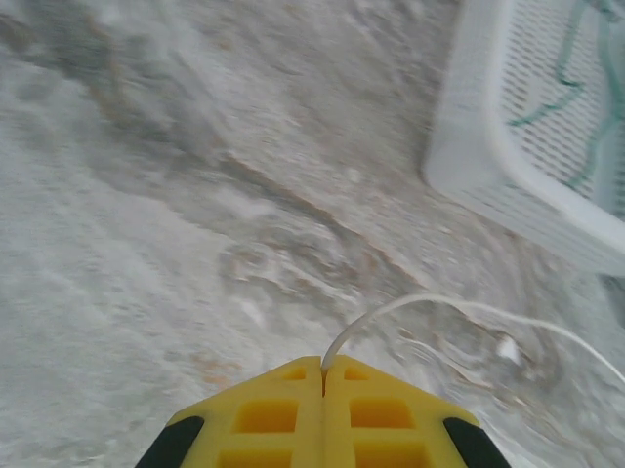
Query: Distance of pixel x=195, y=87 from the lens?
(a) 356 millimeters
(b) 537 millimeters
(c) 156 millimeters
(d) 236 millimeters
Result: d
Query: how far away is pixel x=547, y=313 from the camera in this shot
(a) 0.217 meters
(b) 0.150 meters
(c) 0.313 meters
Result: c
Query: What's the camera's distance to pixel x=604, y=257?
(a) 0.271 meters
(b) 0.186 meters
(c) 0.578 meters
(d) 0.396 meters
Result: a
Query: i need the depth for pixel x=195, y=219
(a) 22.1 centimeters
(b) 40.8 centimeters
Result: a
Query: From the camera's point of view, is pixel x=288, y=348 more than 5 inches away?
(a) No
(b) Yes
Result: b
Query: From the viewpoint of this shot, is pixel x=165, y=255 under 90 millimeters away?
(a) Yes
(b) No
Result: b
